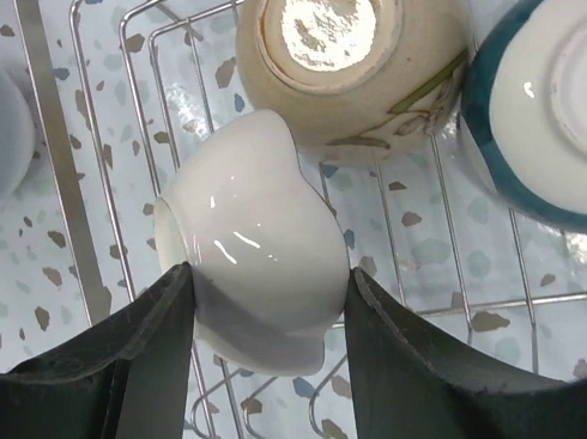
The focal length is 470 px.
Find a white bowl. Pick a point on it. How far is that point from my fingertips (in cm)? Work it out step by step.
Where the fingertips would meet: at (269, 278), depth ≈ 14.9 cm
White bowl: at (247, 227), depth ≈ 14.0 cm
Forward = object depth - fingertip depth = 14.0 - 14.9 = -0.9 cm
Right of the fingertips ≈ -0.7 cm
Down from the fingertips ≈ -1.6 cm
Total distance = √(forward² + right² + down²) = √((-0.9)² + (-0.7)² + (-1.6)²) = 2.0 cm
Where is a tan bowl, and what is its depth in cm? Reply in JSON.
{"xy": [349, 35], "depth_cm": 18.7}
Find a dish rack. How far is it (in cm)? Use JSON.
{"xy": [62, 166], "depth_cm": 22.0}
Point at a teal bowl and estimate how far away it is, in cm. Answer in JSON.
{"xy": [564, 95], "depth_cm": 16.3}
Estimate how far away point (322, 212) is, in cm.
14.1
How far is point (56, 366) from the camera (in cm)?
7.2
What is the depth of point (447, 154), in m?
0.262
